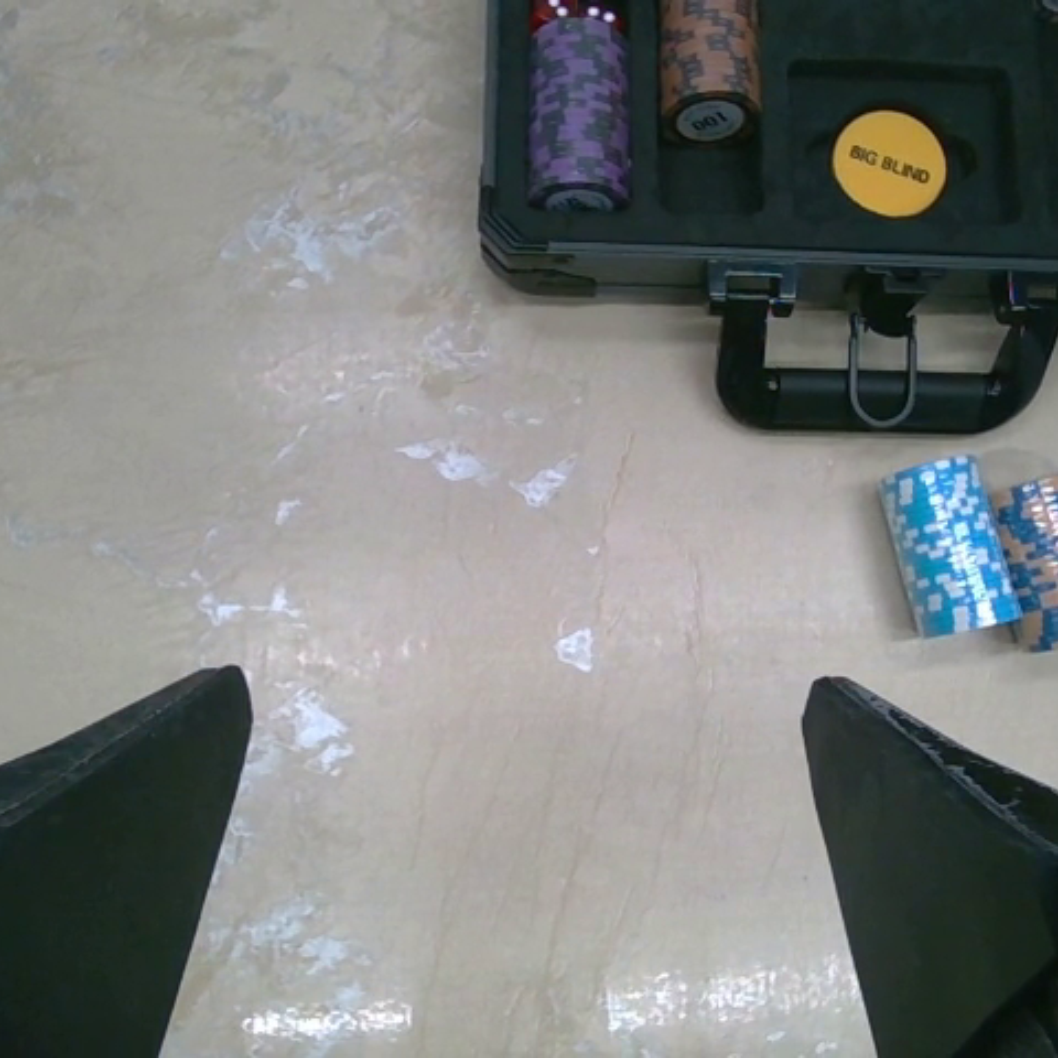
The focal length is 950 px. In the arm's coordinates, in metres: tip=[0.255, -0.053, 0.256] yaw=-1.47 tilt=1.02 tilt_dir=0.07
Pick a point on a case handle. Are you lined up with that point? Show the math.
Case handle: at (783, 397)
Going straight down, the gripper lands at: (523, 698)
Offset right in the image ≈ 0.106 m
Offset up in the image ≈ 0.122 m
Image right, in the arm's axes = (cos(yaw), sin(yaw)) = (cos(-1.47), sin(-1.47)) = (0.101, -0.995)
Image up, in the arm's axes = (-sin(yaw), cos(yaw)) = (0.995, 0.101)
Move = offset right × image right + offset up × image up = 0.106 × (0.101, -0.995) + 0.122 × (0.995, 0.101) = (0.132, -0.093) m
Target = tip + move = (0.255, -0.053) + (0.132, -0.093) = (0.387, -0.146) m
Length of the move = √(0.132² + (-0.093)²) = 0.161 m
Lined up (within 0.02 m)? 0.161 ≥ 0.02, so no
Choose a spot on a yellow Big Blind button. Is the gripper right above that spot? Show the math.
Yellow Big Blind button: at (887, 153)
Going straight down, the gripper lands at: (523, 698)
Offset right in the image ≈ 0.149 m
Offset up in the image ≈ 0.224 m
Image right, in the arm's axes = (cos(yaw), sin(yaw)) = (cos(-1.47), sin(-1.47)) = (0.101, -0.995)
Image up, in the arm's axes = (-sin(yaw), cos(yaw)) = (0.995, 0.101)
Move = offset right × image right + offset up × image up = 0.149 × (0.101, -0.995) + 0.224 × (0.995, 0.101) = (0.238, -0.126) m
Target = tip + move = (0.255, -0.053) + (0.238, -0.126) = (0.493, -0.179) m
Length of the move = √(0.238² + (-0.126)²) = 0.269 m
Lined up (within 0.02 m)? 0.269 ≥ 0.02, so no
